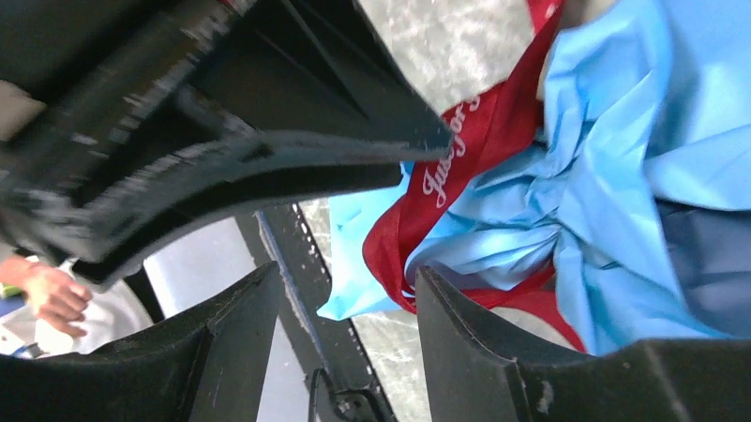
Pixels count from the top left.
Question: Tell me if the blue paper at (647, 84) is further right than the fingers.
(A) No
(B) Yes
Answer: B

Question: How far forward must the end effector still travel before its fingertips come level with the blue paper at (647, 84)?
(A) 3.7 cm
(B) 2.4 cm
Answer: A

